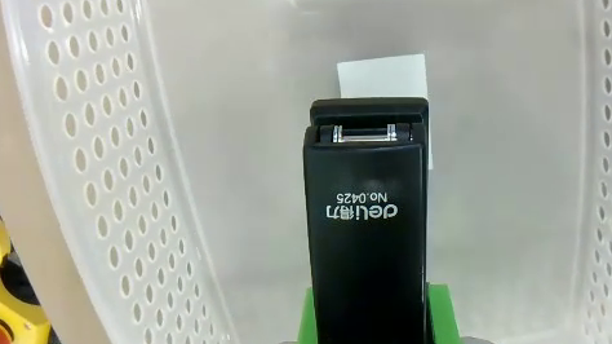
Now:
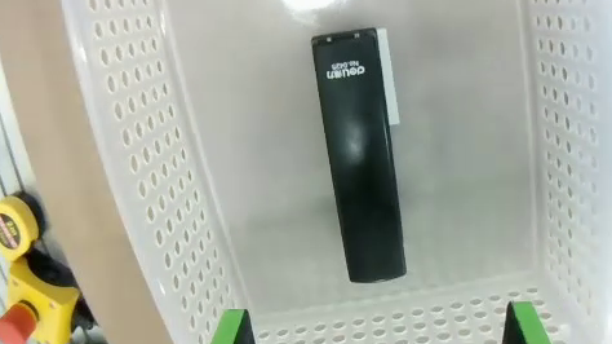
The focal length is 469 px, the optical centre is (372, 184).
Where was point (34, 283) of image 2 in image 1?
[7, 302]
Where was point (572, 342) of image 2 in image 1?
out of view
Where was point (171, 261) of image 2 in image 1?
[152, 335]
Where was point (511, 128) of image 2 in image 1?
[560, 178]
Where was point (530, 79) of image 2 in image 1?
[586, 123]
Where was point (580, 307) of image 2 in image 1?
out of view
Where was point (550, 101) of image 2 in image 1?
out of view
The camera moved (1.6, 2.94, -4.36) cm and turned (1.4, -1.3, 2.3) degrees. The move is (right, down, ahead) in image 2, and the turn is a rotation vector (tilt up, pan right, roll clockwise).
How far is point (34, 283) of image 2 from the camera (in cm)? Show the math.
In image 1: (7, 302)
Lens distortion: too large to triangulate
Depth ≈ 37.6 cm
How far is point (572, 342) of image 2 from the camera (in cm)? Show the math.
In image 1: out of view, so can't triangulate
Depth ≈ 22.6 cm
